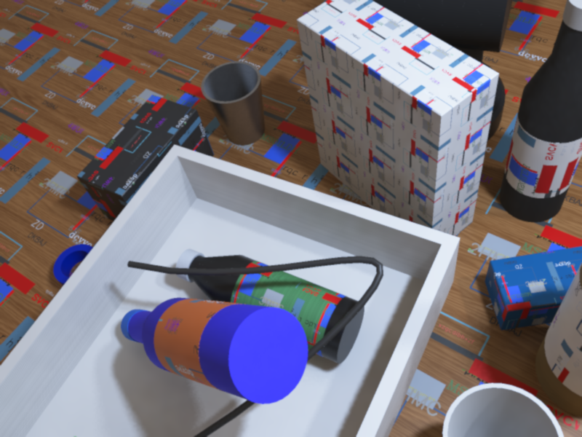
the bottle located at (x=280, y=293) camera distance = 50.1 centimetres
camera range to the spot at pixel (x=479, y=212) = 58.7 centimetres
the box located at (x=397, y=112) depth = 45.5 centimetres
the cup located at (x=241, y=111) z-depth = 63.6 centimetres
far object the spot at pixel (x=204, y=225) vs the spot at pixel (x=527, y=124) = The spot at pixel (x=204, y=225)
